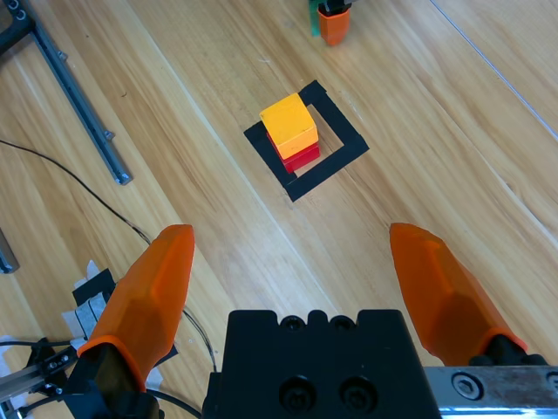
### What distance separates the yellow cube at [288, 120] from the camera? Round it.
12in.

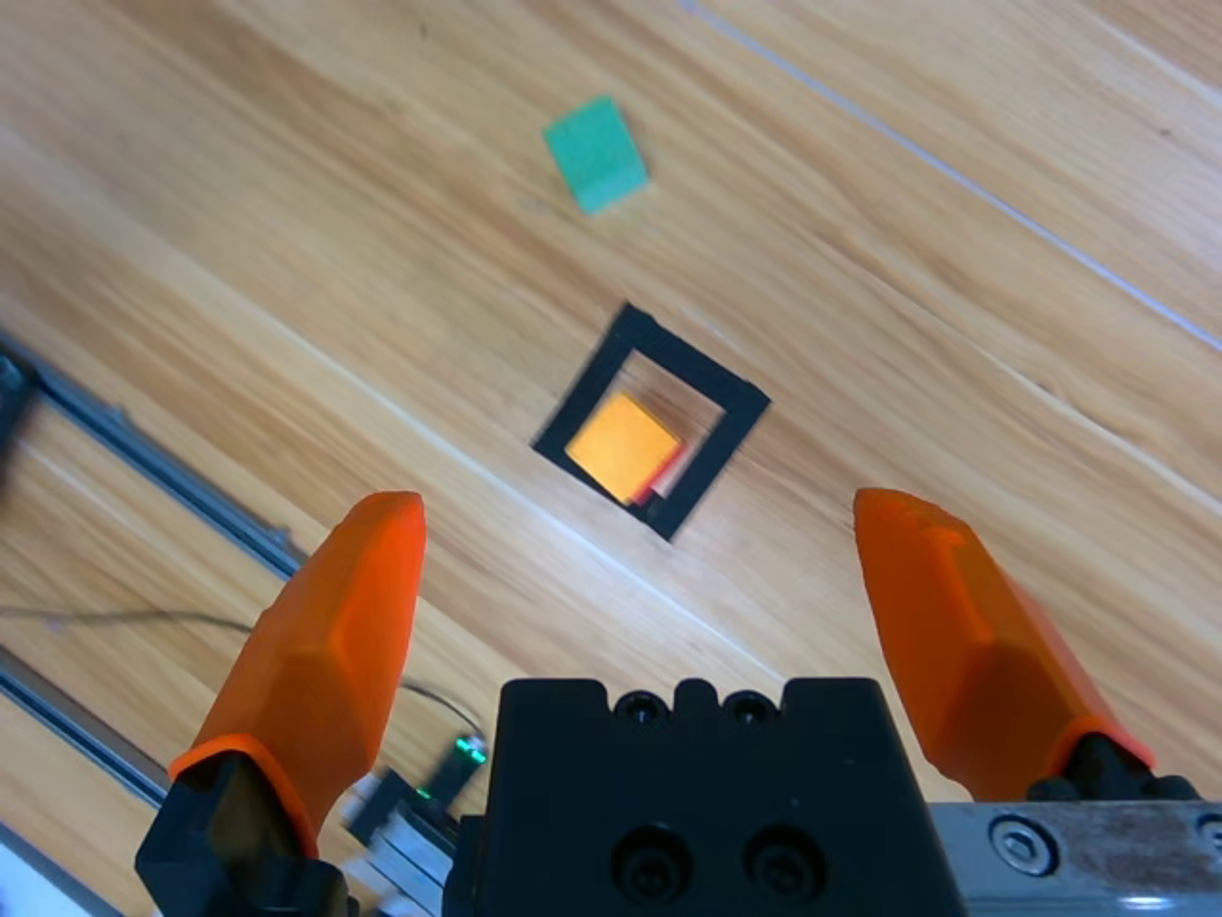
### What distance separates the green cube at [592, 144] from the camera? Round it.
15in.

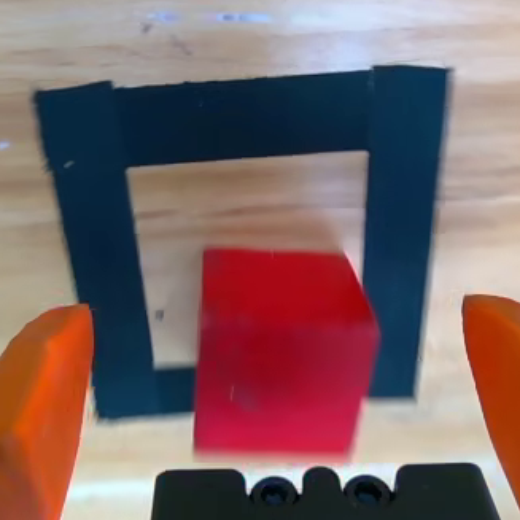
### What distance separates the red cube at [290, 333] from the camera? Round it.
5in.

